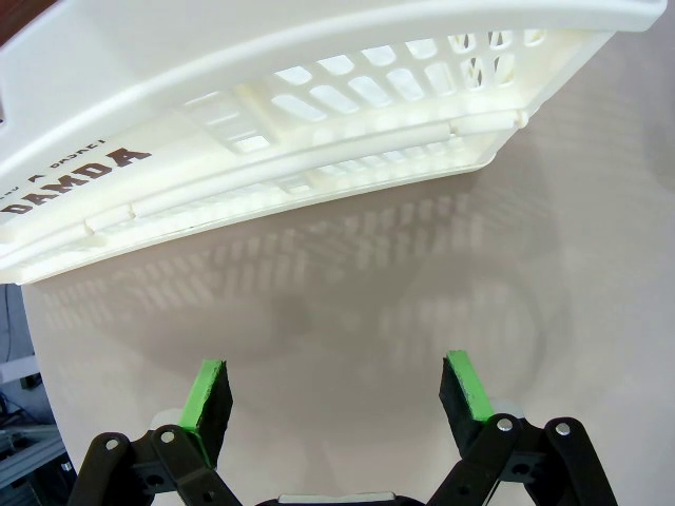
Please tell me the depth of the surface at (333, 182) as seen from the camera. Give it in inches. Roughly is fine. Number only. 8
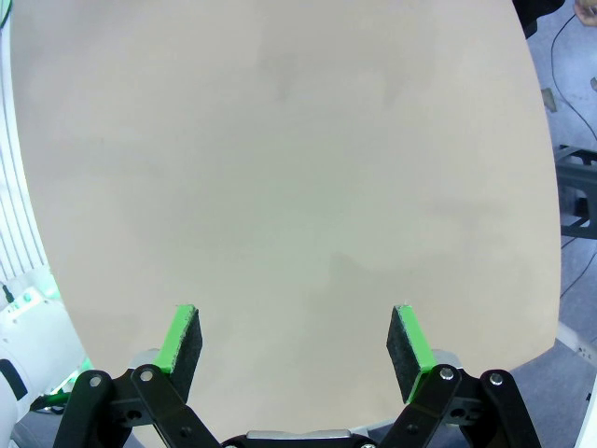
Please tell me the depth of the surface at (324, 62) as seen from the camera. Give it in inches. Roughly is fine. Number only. 11
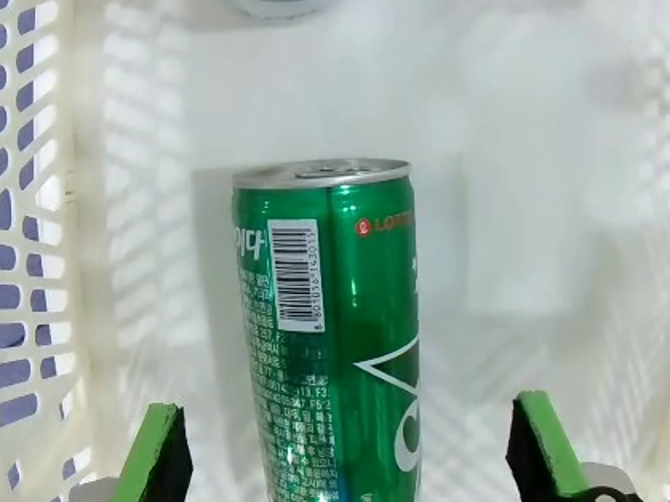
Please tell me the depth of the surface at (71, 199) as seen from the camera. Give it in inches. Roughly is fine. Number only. 7
